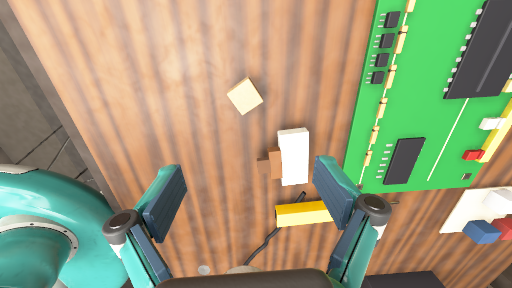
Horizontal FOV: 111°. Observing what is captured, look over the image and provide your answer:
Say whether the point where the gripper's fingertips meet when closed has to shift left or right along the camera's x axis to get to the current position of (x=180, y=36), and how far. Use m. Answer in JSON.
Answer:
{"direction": "left", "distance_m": 0.123}

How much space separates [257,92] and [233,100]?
4.5cm

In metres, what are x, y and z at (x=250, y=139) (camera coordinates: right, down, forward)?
(-0.012, -0.010, 0.400)

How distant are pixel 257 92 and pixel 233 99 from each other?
0.146 ft

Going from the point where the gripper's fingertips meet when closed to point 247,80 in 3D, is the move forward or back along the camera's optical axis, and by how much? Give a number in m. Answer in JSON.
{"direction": "forward", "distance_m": 0.172}

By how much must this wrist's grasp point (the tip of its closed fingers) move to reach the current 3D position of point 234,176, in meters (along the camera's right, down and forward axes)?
(-0.048, 0.059, 0.310)

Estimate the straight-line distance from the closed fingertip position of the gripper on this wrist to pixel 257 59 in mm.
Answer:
260

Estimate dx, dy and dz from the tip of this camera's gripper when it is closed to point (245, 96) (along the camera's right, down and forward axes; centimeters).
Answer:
(-1.4, -10.6, 18.4)

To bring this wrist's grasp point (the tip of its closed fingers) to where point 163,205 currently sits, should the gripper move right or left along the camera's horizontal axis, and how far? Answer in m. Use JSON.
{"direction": "left", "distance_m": 0.048}

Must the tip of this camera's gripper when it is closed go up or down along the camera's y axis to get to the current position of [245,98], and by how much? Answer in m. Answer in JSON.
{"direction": "up", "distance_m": 0.103}

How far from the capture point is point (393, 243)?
1.981 feet

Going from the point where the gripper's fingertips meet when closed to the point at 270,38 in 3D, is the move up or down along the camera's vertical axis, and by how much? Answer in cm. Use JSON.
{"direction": "up", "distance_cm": 20.5}

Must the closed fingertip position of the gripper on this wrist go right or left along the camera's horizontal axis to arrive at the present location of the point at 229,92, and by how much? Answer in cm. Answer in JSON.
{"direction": "left", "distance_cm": 4.1}

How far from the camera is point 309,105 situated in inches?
14.59

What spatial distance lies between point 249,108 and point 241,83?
0.150 ft

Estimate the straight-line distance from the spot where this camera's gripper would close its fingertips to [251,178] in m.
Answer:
0.322

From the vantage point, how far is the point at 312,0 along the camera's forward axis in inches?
11.43

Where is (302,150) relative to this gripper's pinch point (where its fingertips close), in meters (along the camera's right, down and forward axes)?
(0.102, -0.008, 0.239)

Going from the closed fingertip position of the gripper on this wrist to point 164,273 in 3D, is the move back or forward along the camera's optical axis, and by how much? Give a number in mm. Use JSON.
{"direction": "back", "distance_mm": 68}

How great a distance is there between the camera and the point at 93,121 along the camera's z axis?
0.365 metres
